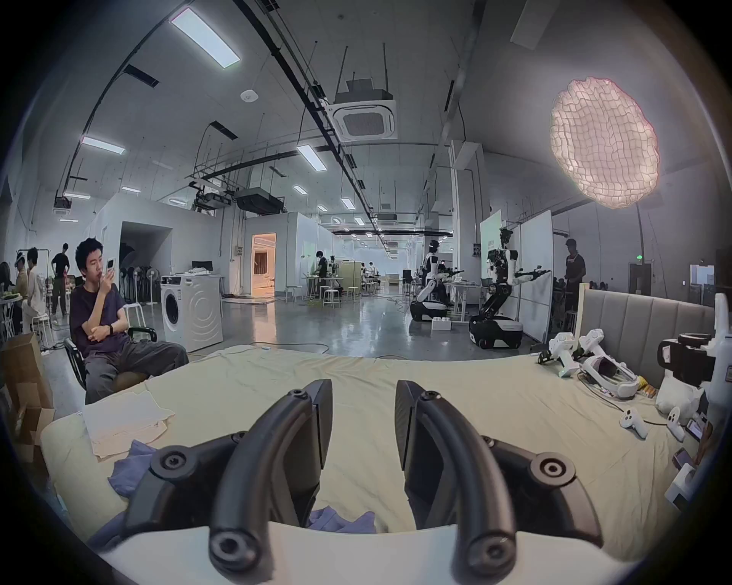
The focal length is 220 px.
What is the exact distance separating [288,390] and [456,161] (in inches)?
200.54

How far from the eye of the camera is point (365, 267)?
7141 mm

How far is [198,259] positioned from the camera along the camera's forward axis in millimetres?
5513

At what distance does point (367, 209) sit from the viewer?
24.164ft

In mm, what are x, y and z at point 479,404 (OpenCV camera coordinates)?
(350, 345, 554)

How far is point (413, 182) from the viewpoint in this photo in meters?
7.003

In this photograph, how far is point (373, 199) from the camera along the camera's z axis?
7.833 meters

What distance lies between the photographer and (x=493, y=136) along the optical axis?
4208mm

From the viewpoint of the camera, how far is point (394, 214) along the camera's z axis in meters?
7.375

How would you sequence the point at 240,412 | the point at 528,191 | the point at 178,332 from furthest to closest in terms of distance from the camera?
1. the point at 528,191
2. the point at 178,332
3. the point at 240,412

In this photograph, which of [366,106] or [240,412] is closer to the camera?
[240,412]

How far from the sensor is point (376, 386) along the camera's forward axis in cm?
71.1

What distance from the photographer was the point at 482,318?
2.503 metres

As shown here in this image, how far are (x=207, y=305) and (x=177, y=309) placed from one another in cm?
36.2

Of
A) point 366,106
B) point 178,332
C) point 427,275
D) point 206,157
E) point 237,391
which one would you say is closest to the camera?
point 237,391

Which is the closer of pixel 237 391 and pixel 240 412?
pixel 240 412

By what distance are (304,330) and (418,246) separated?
5069mm

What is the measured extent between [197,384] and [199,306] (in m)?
1.823

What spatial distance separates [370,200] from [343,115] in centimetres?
550.5

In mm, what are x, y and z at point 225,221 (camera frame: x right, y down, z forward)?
(-4821, -2447, 6132)

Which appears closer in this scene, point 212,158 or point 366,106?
point 366,106

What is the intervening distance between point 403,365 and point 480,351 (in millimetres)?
1903

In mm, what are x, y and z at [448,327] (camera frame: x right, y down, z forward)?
(1323, 560, 3311)
